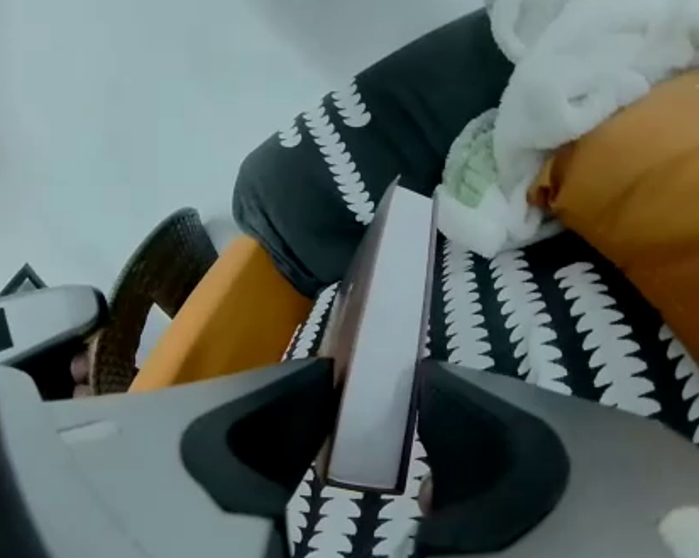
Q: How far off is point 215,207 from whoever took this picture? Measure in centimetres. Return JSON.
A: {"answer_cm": 62.6}
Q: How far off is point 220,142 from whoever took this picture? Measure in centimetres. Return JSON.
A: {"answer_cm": 49.1}
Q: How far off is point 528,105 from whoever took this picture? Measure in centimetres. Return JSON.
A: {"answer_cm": 16.3}
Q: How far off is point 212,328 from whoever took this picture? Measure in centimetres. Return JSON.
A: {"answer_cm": 37.1}
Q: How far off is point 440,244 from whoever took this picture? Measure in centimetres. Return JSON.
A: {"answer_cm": 40.0}
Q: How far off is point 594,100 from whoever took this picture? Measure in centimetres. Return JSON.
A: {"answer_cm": 12.5}
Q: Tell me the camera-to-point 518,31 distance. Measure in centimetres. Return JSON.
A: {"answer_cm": 17.4}
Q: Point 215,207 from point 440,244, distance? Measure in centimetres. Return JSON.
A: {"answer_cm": 56.6}
